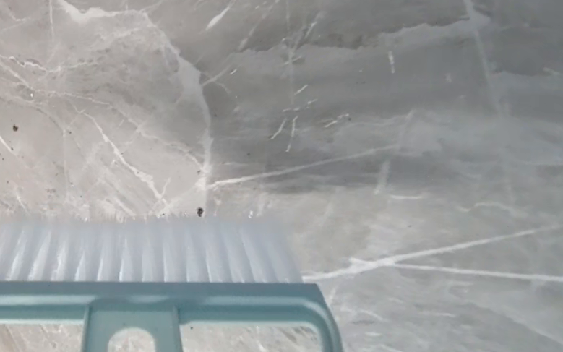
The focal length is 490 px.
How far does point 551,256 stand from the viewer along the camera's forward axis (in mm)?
179

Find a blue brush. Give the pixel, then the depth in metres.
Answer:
(132, 311), 0.114 metres

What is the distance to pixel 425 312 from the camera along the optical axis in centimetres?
18.7

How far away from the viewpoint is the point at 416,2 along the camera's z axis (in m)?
0.185

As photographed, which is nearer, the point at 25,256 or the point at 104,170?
the point at 25,256

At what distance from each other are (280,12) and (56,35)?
0.367 feet

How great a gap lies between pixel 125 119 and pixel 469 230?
0.137 metres

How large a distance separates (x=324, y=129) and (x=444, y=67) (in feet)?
0.136

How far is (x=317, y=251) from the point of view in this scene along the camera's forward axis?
19.5 cm

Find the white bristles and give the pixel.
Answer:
[132,252]

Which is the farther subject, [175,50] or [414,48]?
[175,50]

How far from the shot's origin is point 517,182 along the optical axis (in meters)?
0.180

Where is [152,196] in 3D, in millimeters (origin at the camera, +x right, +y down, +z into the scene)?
(-57, 8, 211)

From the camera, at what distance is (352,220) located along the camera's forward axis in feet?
0.629

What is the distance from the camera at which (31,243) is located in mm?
130

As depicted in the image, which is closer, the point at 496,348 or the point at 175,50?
the point at 496,348

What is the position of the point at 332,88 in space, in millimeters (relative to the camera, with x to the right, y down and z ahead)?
(16, -30, 192)

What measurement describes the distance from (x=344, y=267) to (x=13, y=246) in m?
0.118

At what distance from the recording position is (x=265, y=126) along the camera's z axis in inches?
7.81
